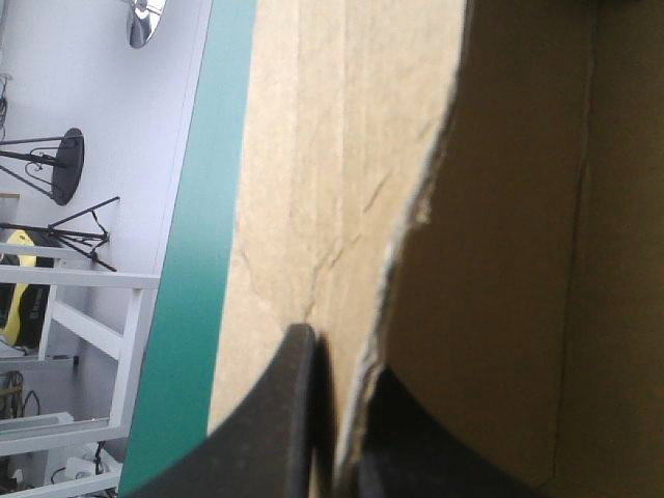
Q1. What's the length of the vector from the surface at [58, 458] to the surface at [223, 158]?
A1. ~204.7 cm

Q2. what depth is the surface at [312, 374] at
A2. ~9.4 cm

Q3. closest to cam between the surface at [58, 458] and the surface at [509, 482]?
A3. the surface at [509, 482]

